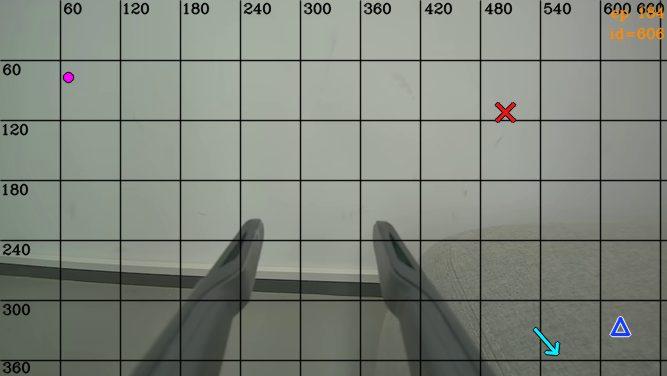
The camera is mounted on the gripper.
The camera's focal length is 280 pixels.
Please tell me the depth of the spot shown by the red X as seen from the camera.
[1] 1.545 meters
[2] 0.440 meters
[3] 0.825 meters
2

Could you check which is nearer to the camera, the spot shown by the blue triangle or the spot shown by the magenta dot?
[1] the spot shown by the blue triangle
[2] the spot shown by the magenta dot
1

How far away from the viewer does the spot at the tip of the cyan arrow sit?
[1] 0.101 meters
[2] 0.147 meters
2

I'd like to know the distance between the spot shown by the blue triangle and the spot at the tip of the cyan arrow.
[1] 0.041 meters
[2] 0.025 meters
1

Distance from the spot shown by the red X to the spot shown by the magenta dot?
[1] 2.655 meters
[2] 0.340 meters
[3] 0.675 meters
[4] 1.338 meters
3

